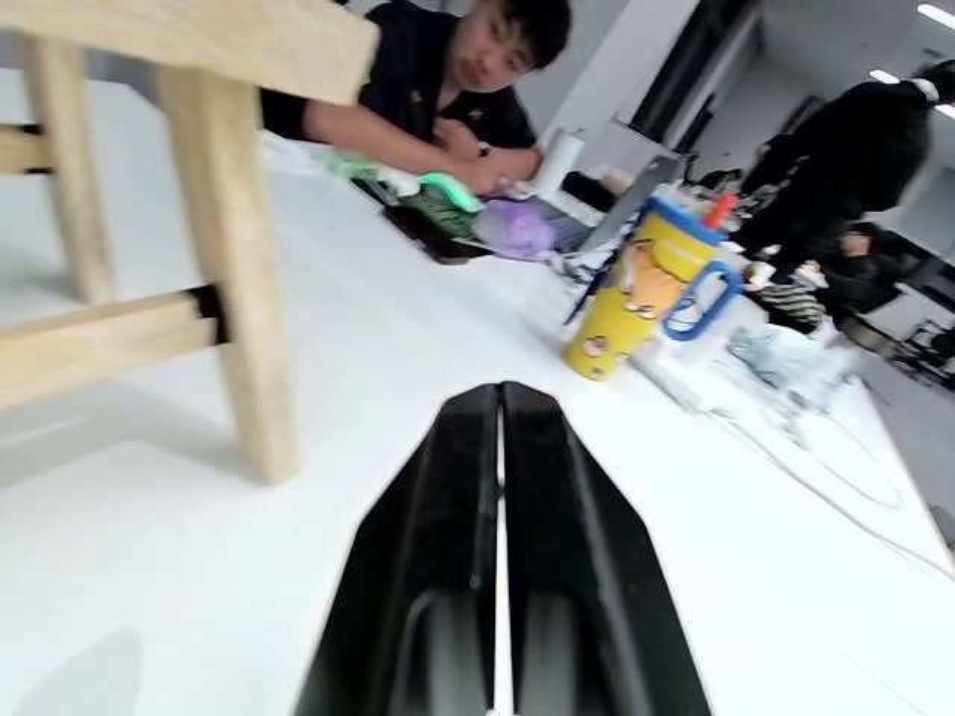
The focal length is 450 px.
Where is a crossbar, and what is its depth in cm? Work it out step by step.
Pixel: (88, 346)
Edge pixels: (90, 308), (111, 378)
Size in the image = √((111 - 90)² + (378 - 308)²) = 73 px
Real size ≈ 2.4 cm
Depth = focal length · real size / size in the image = 450 · 2.4 / 73 = 14.8 cm
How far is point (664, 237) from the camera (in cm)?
45.9
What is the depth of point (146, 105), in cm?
59.8
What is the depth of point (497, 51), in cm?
91.1
